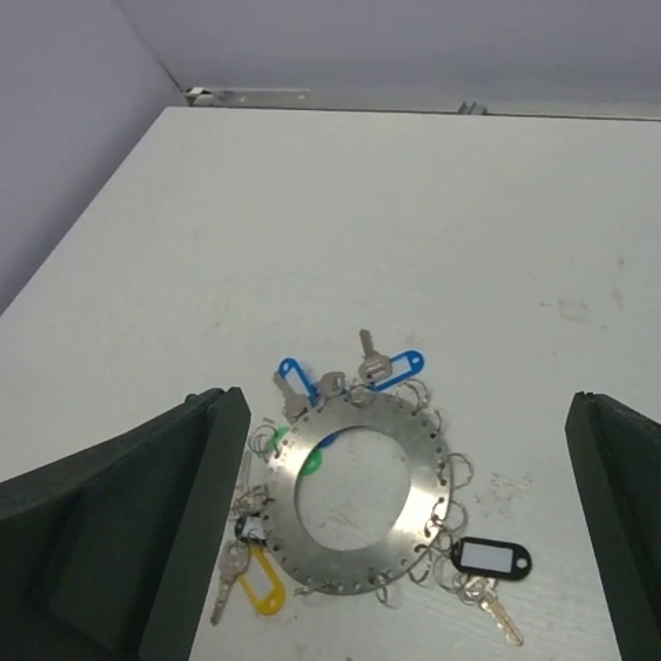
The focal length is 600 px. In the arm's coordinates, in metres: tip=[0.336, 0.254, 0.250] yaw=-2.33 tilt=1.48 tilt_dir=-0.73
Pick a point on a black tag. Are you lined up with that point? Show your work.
Black tag: pixel (488, 558)
Going straight down, the gripper lands at: (537, 593)
Gap right in the image ~ -0.028 m
Gap up in the image ~ 0.022 m
Image right, in the arm's axes = (cos(yaw), sin(yaw)) = (cos(-2.33), sin(-2.33)) = (-0.688, -0.725)
Image up, in the arm's axes = (-sin(yaw), cos(yaw)) = (0.725, -0.688)
Move = gap right * image right + gap up * image up = -0.028 * (-0.688, -0.725) + 0.022 * (0.725, -0.688) = (0.035, 0.005) m
Goal = tip + move = (0.336, 0.254) + (0.035, 0.005) = (0.371, 0.259) m
Length of the move = sqrt(0.035**2 + 0.005**2) = 0.035 m
Lined up (within 0.02 m)? 0.035 >= 0.02, so no
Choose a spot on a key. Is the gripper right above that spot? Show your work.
Key: pixel (237, 554)
Going straight down, the gripper lands at: (537, 593)
Gap right in the image ~ -0.203 m
Gap up in the image ~ 0.036 m
Image right, in the arm's axes = (cos(yaw), sin(yaw)) = (cos(-2.33), sin(-2.33)) = (-0.688, -0.725)
Image up, in the arm's axes = (-sin(yaw), cos(yaw)) = (0.725, -0.688)
Move = gap right * image right + gap up * image up = -0.203 * (-0.688, -0.725) + 0.036 * (0.725, -0.688) = (0.166, 0.122) m
Goal = tip + move = (0.336, 0.254) + (0.166, 0.122) = (0.502, 0.376) m
Length of the move = sqrt(0.166**2 + 0.122**2) = 0.206 m
Lined up (within 0.02 m)? 0.206 >= 0.02, so no
